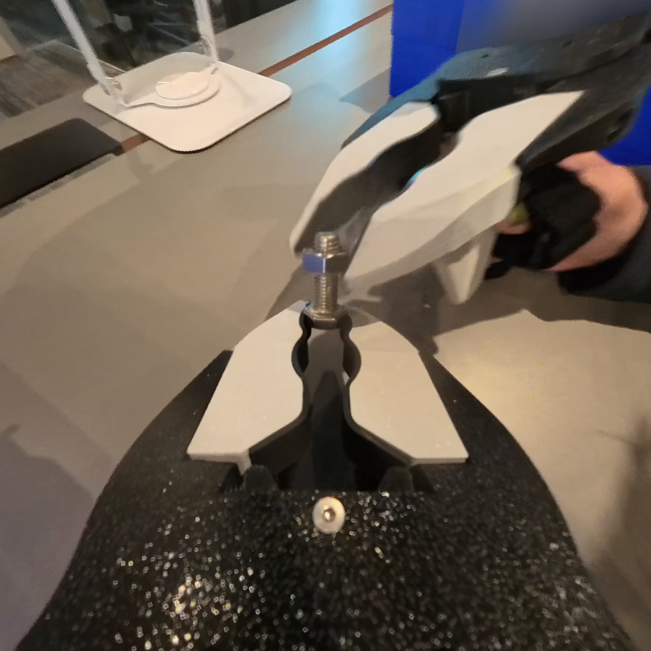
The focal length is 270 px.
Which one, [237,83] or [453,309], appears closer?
[453,309]

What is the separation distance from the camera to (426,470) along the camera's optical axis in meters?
0.06

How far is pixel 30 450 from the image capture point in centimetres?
14.7

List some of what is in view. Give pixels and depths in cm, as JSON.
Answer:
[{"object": "grey table", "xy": [141, 246], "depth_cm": 21.7}, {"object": "nut", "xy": [320, 262], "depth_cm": 9.5}, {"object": "steel bolt", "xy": [326, 281], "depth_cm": 10.3}]

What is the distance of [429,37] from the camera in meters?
0.25

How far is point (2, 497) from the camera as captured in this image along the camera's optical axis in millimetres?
137

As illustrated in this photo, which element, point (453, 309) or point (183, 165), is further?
point (183, 165)

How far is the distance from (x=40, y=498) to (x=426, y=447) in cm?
19.0

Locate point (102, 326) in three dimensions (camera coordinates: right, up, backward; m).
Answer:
(-0.149, 0.000, -0.183)

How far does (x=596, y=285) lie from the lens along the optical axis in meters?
0.17

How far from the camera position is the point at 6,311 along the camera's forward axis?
7.53 inches

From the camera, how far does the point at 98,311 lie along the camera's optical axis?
7.44 inches

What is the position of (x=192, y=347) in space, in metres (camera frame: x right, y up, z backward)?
(-0.085, -0.014, -0.174)

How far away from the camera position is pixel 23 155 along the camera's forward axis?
0.28m

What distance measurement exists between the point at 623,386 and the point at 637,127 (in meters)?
0.21

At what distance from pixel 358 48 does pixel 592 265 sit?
435mm

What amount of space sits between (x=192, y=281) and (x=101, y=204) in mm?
134

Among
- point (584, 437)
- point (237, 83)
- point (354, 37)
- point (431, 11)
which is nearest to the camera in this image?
point (584, 437)
